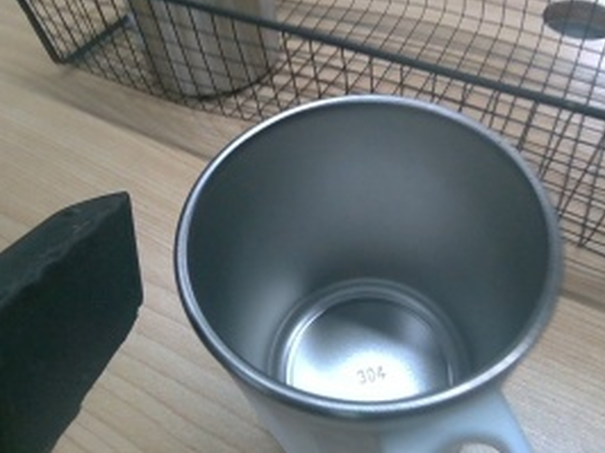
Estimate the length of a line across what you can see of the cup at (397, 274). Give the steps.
Actual size ~ 8.1 cm
Endpoints: (178, 274), (560, 274)
Size in pixels = 560 - 178 = 382 px
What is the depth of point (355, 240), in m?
0.170
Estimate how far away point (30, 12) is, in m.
0.304
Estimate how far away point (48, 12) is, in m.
0.392
